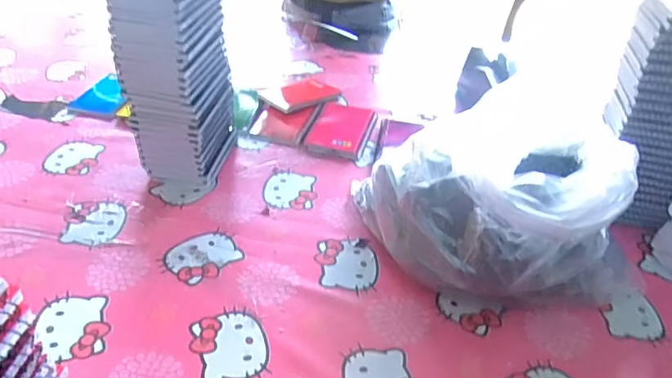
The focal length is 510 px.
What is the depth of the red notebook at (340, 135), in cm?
82.4
